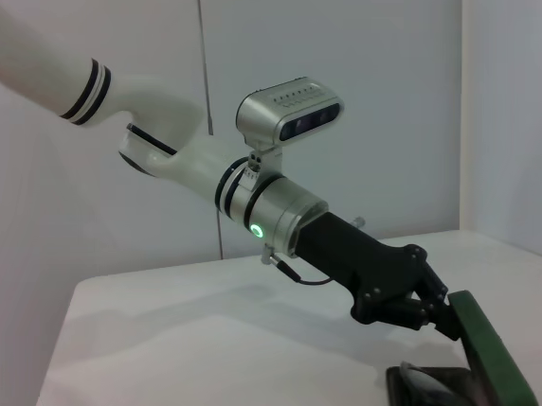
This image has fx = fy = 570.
distance from camera to the spot at pixel 331,394 (millimetres)	466
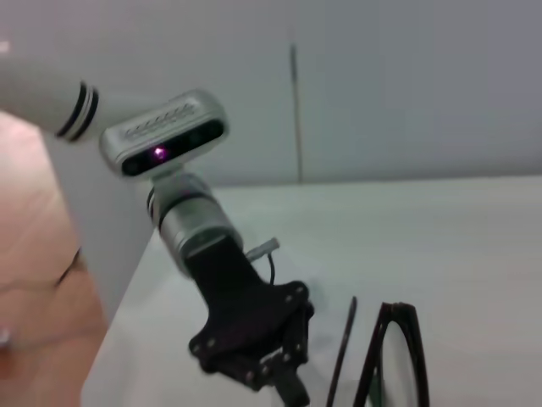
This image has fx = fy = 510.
distance from camera to the spot at pixel 144,324 (millimetres)	526
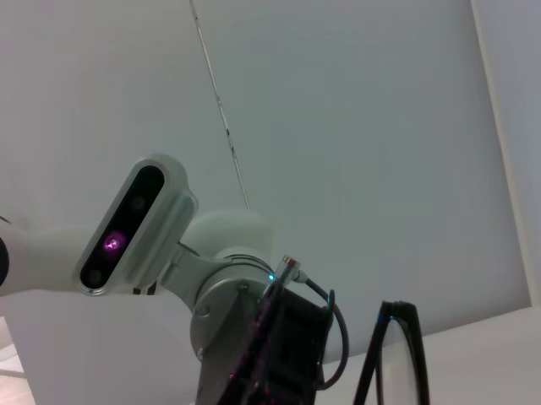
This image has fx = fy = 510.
distance from camera to the spot at pixel 505,35 (millimetres)	730
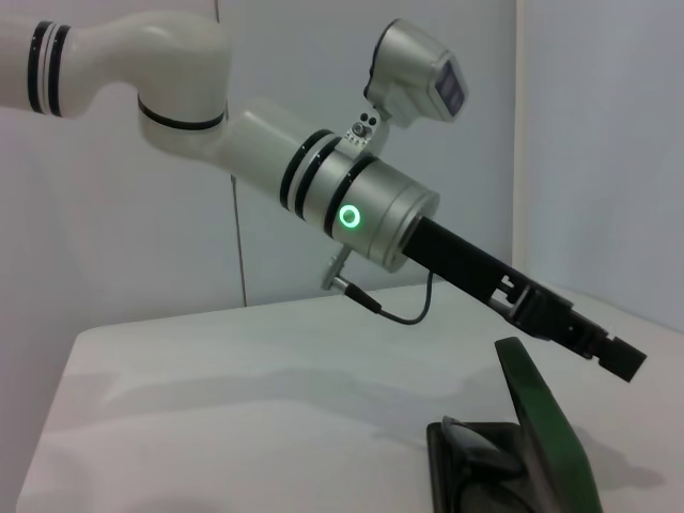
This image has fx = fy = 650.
distance from camera to the spot at pixel 79,205 (millimetres)	754
